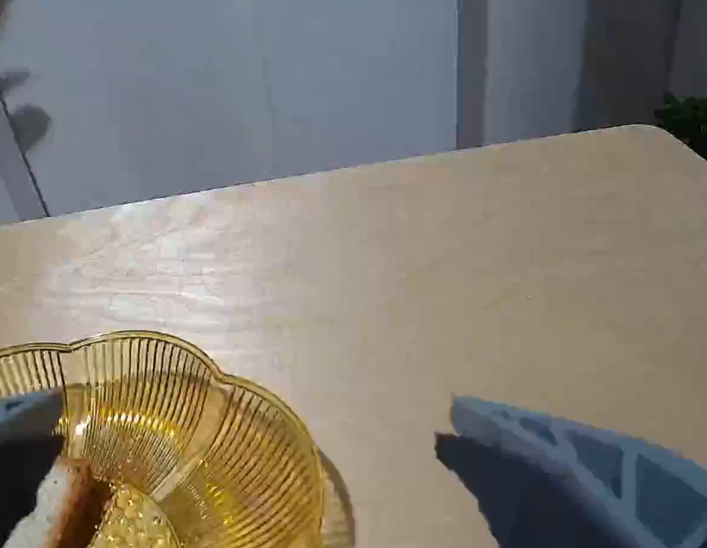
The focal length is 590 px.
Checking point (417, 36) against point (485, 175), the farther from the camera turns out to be point (417, 36).
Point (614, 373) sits 269 mm from the camera.
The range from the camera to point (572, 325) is 293 mm.
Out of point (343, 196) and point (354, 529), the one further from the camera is point (343, 196).
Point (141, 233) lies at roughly 380 mm from the camera.
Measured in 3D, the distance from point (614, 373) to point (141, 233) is 290 mm.
